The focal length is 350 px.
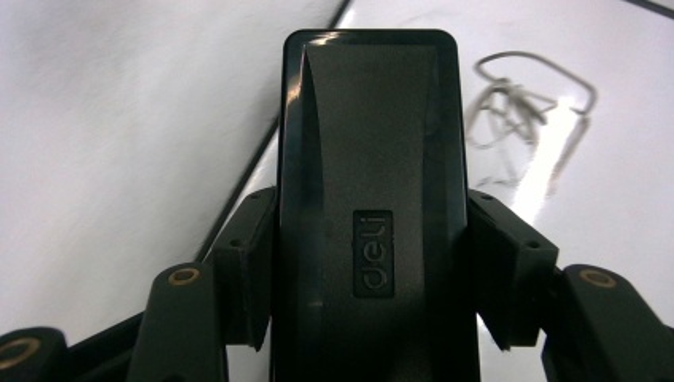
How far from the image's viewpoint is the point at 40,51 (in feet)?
0.451

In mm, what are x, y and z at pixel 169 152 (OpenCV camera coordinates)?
(-62, -15, 127)

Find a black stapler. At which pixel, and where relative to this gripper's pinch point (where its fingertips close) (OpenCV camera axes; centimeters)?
(369, 191), offset (-0.2, -0.7, -3.4)

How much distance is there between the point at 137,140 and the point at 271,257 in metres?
0.086

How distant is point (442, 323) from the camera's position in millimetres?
74

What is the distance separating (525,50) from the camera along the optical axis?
0.416 ft

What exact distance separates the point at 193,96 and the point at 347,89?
0.248 feet

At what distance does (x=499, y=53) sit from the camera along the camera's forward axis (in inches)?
4.99

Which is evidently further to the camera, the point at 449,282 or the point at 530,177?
the point at 530,177

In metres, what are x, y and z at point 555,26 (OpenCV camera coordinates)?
(0.082, -0.062, 0.128)

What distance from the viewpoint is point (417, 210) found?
79 mm

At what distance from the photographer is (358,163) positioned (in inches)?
3.18

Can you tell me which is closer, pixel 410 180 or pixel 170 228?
pixel 410 180

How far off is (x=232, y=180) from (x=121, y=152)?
0.147ft

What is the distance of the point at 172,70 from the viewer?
0.134 m

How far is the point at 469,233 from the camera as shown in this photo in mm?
78

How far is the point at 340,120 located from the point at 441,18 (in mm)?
78
